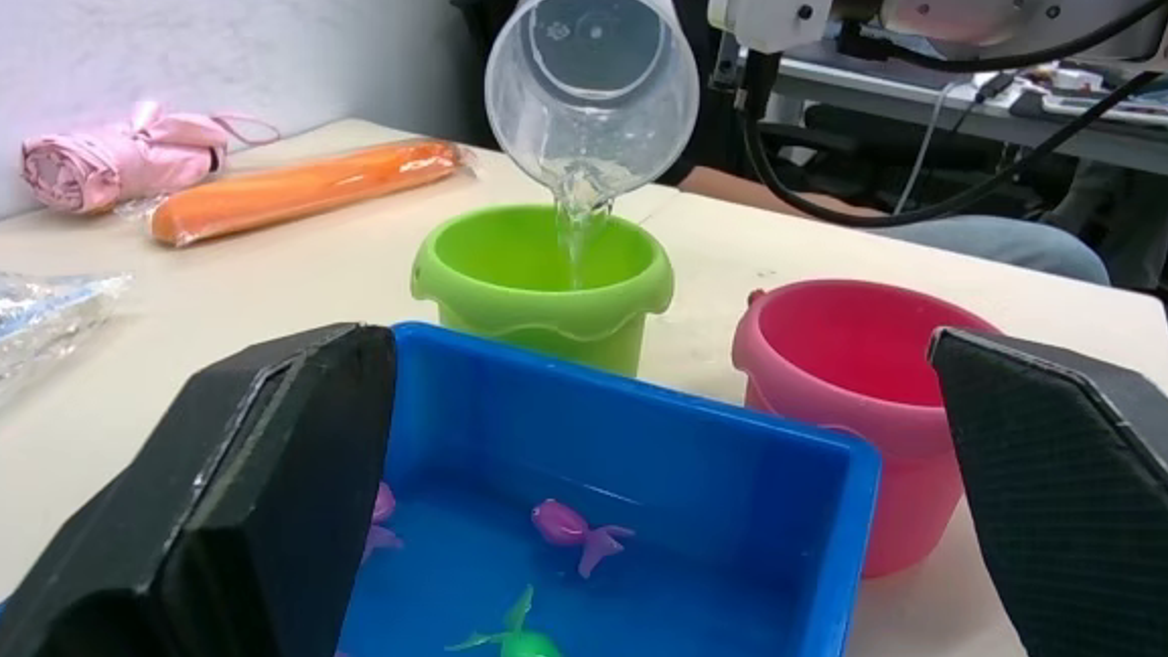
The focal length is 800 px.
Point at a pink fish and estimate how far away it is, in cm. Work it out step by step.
Location: (562, 526)
Edges: (551, 499), (607, 554)
Size in the image = √((607 − 551)² + (554 − 499)²) = 78 px
Real size ≈ 3.3 cm
Distance from the camera = focal length × real size / size in the image = 800 × 3.3 / 78 = 33.8 cm
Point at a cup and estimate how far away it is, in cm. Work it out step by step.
Location: (544, 317)
Edges: (421, 244), (665, 307)
Size in the image = √((665 − 421)² + (307 − 244)²) = 252 px
Real size ≈ 11.0 cm
Distance from the camera = focal length × real size / size in the image = 800 × 11.0 / 252 = 34.9 cm
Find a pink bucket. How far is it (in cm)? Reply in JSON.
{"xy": [828, 351], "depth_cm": 35.9}
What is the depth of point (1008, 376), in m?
0.08
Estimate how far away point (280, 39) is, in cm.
78.4
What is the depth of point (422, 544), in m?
0.31
